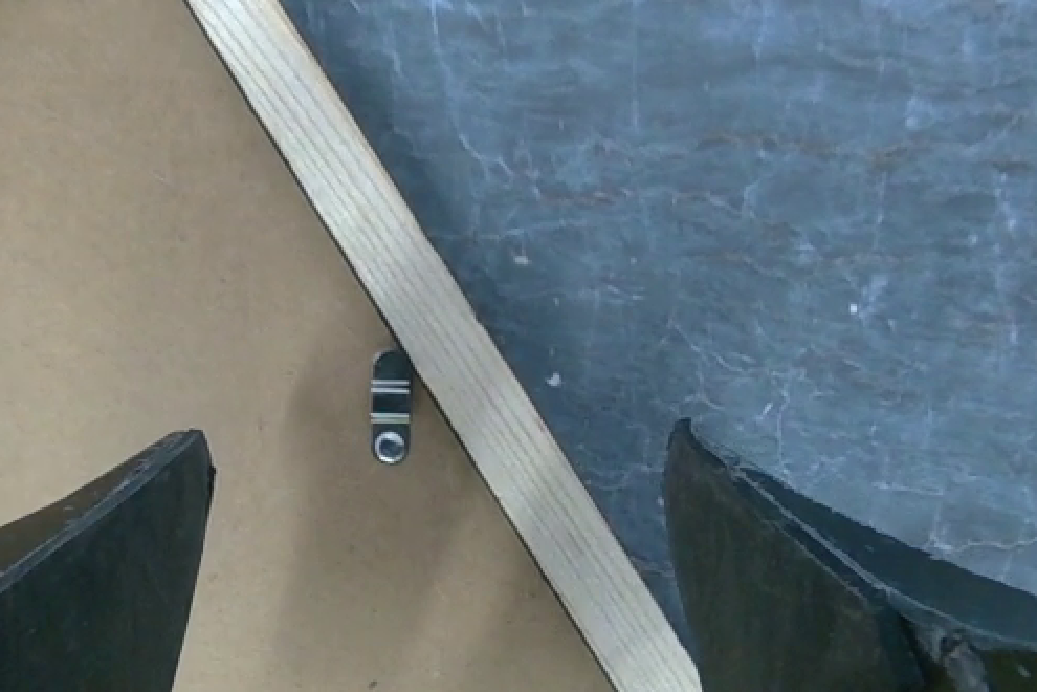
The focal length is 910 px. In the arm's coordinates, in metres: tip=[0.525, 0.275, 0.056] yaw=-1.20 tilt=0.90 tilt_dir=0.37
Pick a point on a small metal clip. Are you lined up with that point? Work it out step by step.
Small metal clip: at (390, 386)
Spot straight below the gripper: (437, 431)
Error right in the picture ≈ -0.008 m
Error up in the picture ≈ 0.009 m
Picture right, in the arm's axes = (cos(yaw), sin(yaw)) = (cos(-1.20), sin(-1.20)) = (0.362, -0.932)
Picture up, in the arm's axes = (-sin(yaw), cos(yaw)) = (0.932, 0.362)
Move = error right * picture right + error up * picture up = -0.008 * (0.362, -0.932) + 0.009 * (0.932, 0.362) = (0.005, 0.011) m
Target = tip + move = (0.525, 0.275) + (0.005, 0.011) = (0.530, 0.286) m
Length of the move = sqrt(0.005^2 + 0.011^2) = 0.012 m
Lined up (within 0.02 m)? 0.012 < 0.02, so yes
